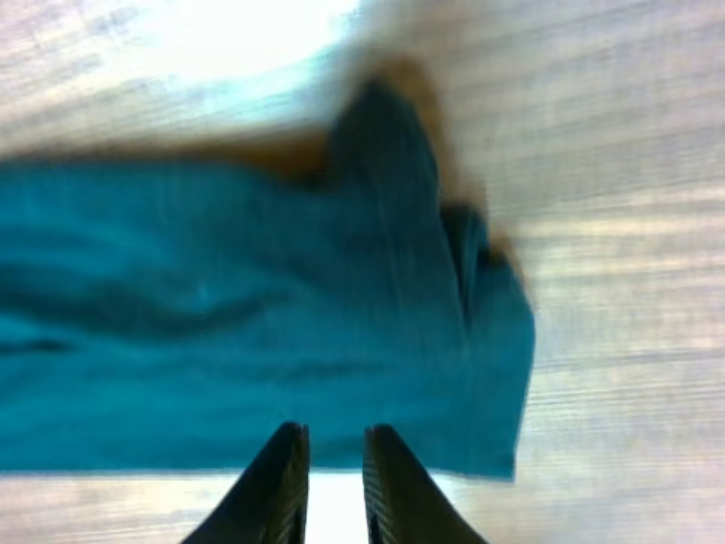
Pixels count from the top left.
Input: Distance the end effector must still advance to draw even with the navy garment at (x=121, y=310) (inches)? Reply in plain English.
Output: 4.5in more.
Input: how far is the navy garment at (x=121, y=310) off the gripper centerline, left or right (inches)? Reply in plain English.
Output: My estimate is 3.7in left.
